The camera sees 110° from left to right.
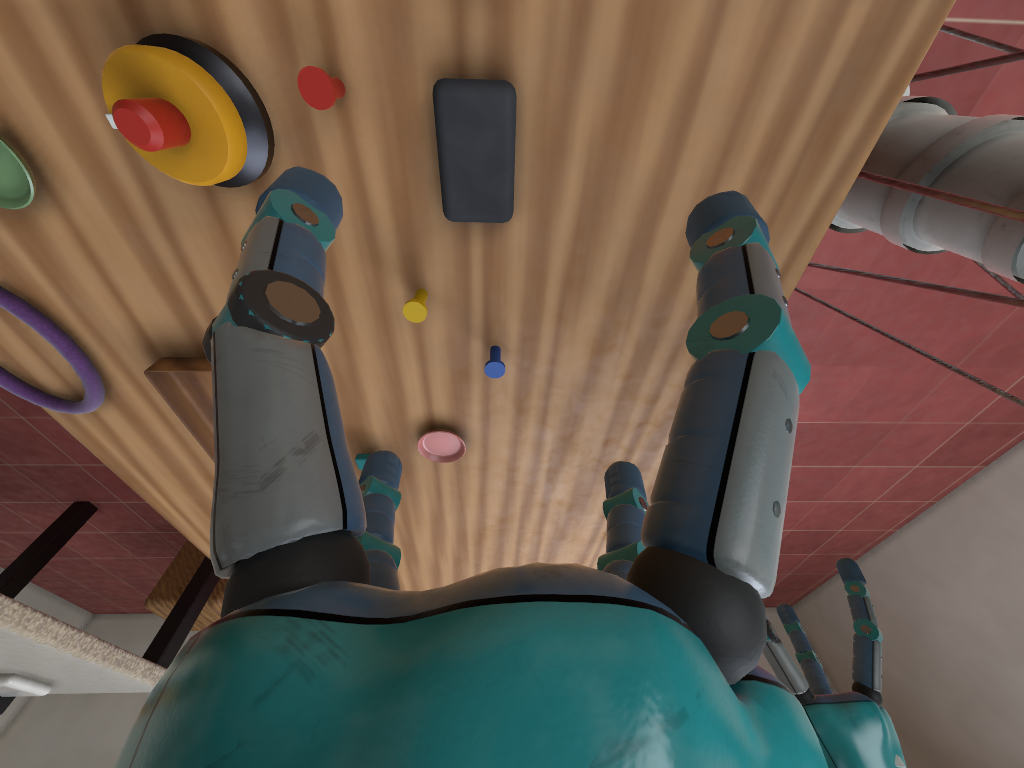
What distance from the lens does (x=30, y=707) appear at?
2.503 m

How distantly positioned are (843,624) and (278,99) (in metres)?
4.020

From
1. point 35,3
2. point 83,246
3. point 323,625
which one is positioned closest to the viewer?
point 323,625

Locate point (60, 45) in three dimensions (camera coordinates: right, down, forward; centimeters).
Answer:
(-30.6, -22.9, 24.5)

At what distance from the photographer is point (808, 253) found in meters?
0.347

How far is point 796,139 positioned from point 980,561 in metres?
2.958

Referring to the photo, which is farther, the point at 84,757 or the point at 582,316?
the point at 84,757

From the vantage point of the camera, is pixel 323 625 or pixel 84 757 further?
pixel 84 757

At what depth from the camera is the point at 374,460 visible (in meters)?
0.148

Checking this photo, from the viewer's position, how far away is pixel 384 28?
0.243 m

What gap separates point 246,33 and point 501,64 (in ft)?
0.563

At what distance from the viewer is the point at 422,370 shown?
427mm

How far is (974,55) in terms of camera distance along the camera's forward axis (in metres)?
0.845

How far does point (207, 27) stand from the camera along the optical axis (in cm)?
24.1

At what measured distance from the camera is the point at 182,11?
236mm

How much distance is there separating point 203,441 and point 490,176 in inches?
19.06

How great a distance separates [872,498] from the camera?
204.4 centimetres

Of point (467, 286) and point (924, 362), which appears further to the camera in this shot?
point (924, 362)

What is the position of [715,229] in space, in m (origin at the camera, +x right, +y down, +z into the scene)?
(0.045, -0.034, 0.081)

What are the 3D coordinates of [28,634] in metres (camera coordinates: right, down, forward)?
(-1.330, 0.689, 0.996)

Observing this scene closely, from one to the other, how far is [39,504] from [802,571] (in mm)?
4770

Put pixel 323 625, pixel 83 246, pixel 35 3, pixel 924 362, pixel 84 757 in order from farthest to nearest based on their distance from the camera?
1. pixel 84 757
2. pixel 924 362
3. pixel 83 246
4. pixel 35 3
5. pixel 323 625

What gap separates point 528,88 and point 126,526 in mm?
3078
